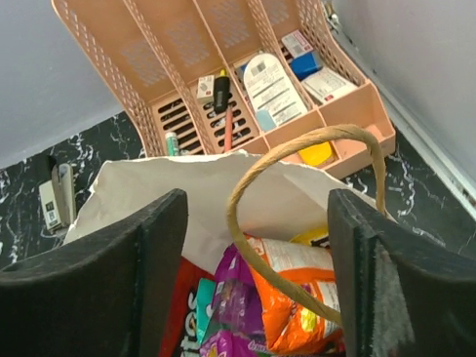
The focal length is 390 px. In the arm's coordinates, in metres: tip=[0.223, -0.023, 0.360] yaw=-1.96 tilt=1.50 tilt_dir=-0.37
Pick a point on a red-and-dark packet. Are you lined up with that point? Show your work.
Red-and-dark packet: pixel (185, 336)
Spot straight below the gripper: (324, 306)
Offset right in the image ≈ -0.135 m
Offset up in the image ≈ -0.007 m
Image right, in the arm's axes = (cos(yaw), sin(yaw)) = (cos(-1.96), sin(-1.96)) = (-0.379, -0.925)
Image up, in the arm's axes = (-sin(yaw), cos(yaw)) = (0.925, -0.379)
Move = offset right × image right + offset up × image up = -0.135 × (-0.379, -0.925) + (-0.007) × (0.925, -0.379) = (0.045, 0.128) m
Target = tip + move = (0.223, -0.023) + (0.045, 0.128) = (0.268, 0.105) m
Distance to move = √(0.045² + 0.128²) = 0.136 m
Lined up (within 0.02 m)? 0.136 ≥ 0.02, so no
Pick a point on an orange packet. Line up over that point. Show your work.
Orange packet: pixel (301, 329)
Spot straight below the gripper: (324, 306)
Offset right in the image ≈ -0.017 m
Offset up in the image ≈ -0.016 m
Image right, in the arm's axes = (cos(yaw), sin(yaw)) = (cos(-1.96), sin(-1.96)) = (-0.379, -0.925)
Image up, in the arm's axes = (-sin(yaw), cos(yaw)) = (0.925, -0.379)
Move = offset right × image right + offset up × image up = -0.017 × (-0.379, -0.925) + (-0.016) × (0.925, -0.379) = (-0.008, 0.022) m
Target = tip + move = (0.223, -0.023) + (-0.008, 0.022) = (0.215, -0.001) m
Distance to move = √((-0.008)² + 0.022²) = 0.023 m
Lined up before moving (within 0.02 m)? 0.023 ≥ 0.02, so no
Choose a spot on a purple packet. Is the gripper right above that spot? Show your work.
Purple packet: pixel (250, 344)
Spot straight below the gripper: (324, 306)
Offset right in the image ≈ -0.066 m
Offset up in the image ≈ -0.020 m
Image right, in the arm's axes = (cos(yaw), sin(yaw)) = (cos(-1.96), sin(-1.96)) = (-0.379, -0.925)
Image up, in the arm's axes = (-sin(yaw), cos(yaw)) = (0.925, -0.379)
Move = offset right × image right + offset up × image up = -0.066 × (-0.379, -0.925) + (-0.020) × (0.925, -0.379) = (0.007, 0.069) m
Target = tip + move = (0.223, -0.023) + (0.007, 0.069) = (0.230, 0.046) m
Distance to move = √(0.007² + 0.069²) = 0.069 m
Lined up (within 0.02 m)? 0.069 ≥ 0.02, so no
